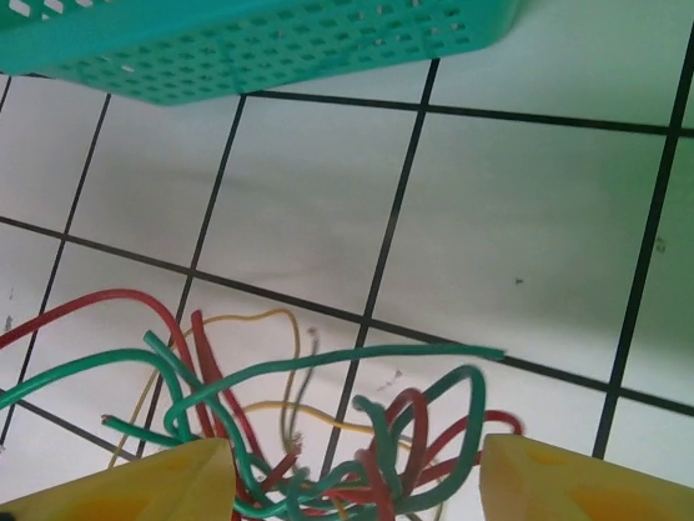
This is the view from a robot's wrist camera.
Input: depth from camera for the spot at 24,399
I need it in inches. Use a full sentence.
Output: From the lens, the spot at 24,399 is about 11.1in away.
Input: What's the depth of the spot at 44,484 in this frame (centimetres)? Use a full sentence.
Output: Measured from the camera, the spot at 44,484 is 26.6cm away.
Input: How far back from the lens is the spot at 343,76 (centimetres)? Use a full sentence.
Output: Seen from the camera, the spot at 343,76 lies at a depth of 24.5cm.
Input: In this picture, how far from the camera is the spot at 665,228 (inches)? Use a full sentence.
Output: In camera coordinates, the spot at 665,228 has a depth of 7.2in.
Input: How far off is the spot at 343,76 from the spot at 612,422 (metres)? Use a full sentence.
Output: As the crow flies, the spot at 612,422 to the spot at 343,76 is 0.191m.
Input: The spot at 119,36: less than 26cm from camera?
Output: yes
